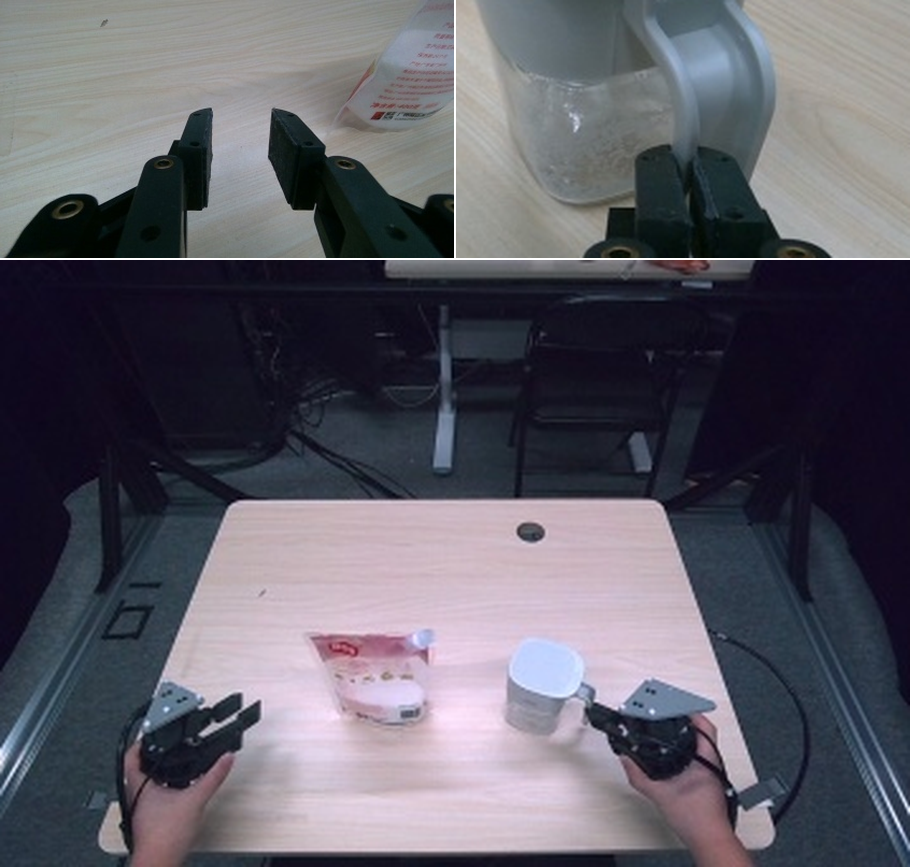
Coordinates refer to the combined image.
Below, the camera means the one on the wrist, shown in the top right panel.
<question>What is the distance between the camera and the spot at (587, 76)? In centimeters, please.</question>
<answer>Roughly 10.9 centimetres.</answer>
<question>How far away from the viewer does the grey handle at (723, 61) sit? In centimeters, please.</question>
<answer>Roughly 10.2 centimetres.</answer>
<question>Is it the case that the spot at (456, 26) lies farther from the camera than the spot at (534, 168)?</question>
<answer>Yes.</answer>
